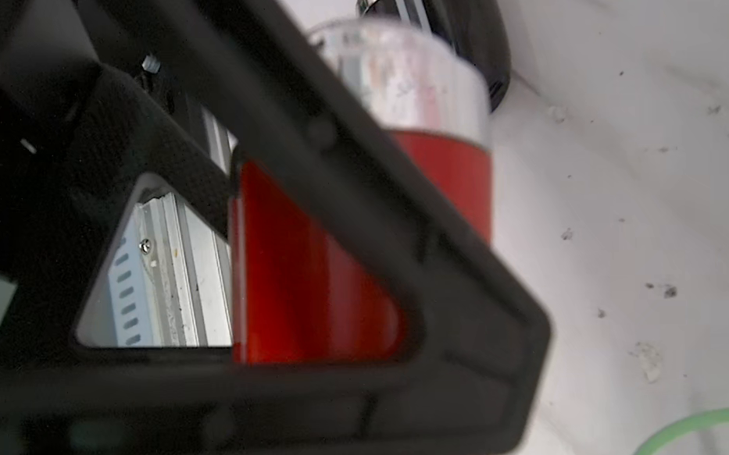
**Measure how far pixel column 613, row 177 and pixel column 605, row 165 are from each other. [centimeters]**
0.5

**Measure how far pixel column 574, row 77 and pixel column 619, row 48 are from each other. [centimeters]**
1.7

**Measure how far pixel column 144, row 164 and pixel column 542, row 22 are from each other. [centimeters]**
17.6

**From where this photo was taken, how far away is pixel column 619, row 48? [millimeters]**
208

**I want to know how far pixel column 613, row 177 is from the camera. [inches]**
8.0

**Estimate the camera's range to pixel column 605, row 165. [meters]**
0.205

